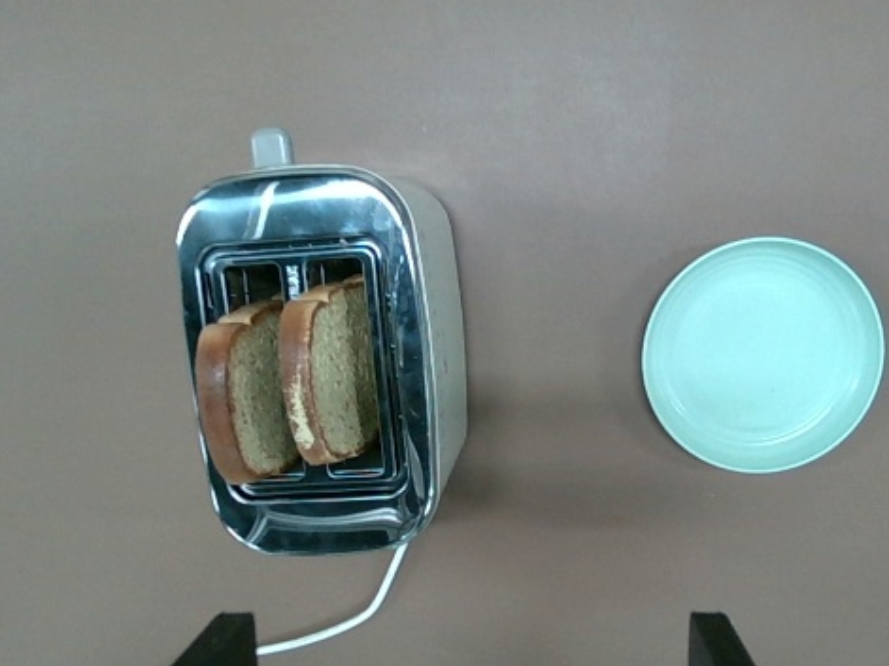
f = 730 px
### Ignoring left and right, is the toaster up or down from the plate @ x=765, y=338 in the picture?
Up.

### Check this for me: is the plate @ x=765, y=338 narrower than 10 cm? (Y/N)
N.

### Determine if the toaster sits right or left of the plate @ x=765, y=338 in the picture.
Left.

